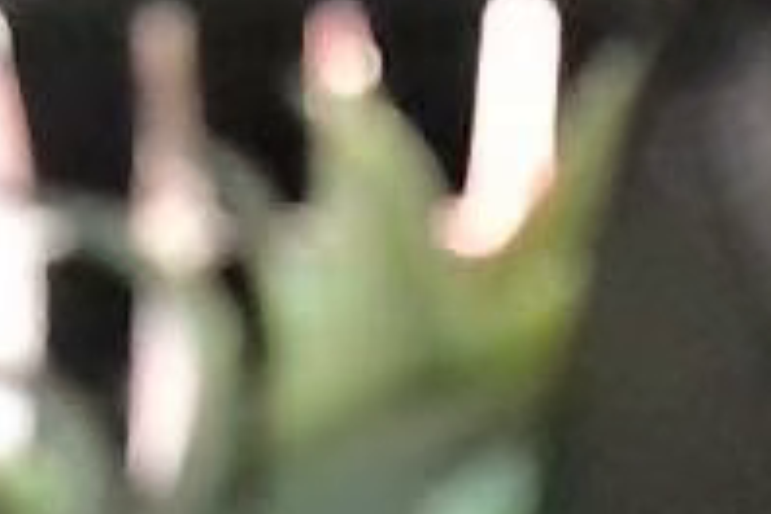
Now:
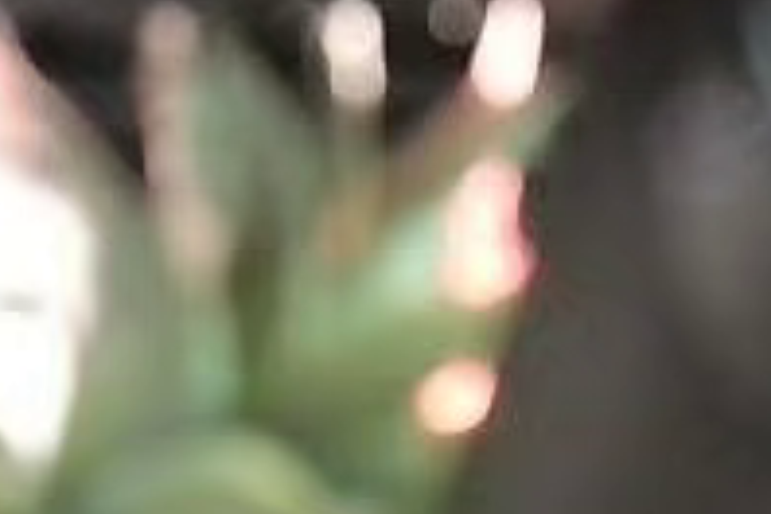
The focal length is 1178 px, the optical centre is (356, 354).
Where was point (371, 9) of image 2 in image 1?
on the gripper
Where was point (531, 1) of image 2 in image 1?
on the gripper
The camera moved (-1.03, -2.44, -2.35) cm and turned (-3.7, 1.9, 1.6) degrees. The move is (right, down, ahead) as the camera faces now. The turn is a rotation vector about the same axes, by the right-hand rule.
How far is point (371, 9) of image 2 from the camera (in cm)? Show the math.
Match in image 1: it moves with the camera, so can't triangulate
Depth ~ 7.1 cm
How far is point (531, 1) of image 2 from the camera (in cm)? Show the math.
Match in image 1: it moves with the camera, so can't triangulate
Depth ~ 6.9 cm
